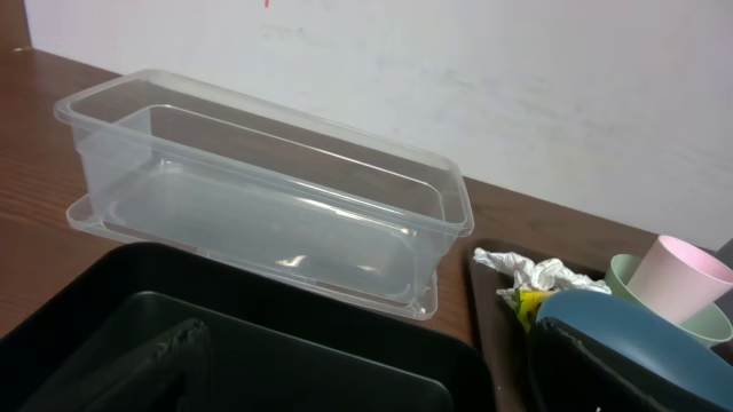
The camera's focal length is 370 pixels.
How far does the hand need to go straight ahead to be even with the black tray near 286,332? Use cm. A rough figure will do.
Around 14 cm to go.
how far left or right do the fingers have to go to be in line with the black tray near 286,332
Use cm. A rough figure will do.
It's 6 cm left.
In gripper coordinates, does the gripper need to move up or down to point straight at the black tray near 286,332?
Move down.
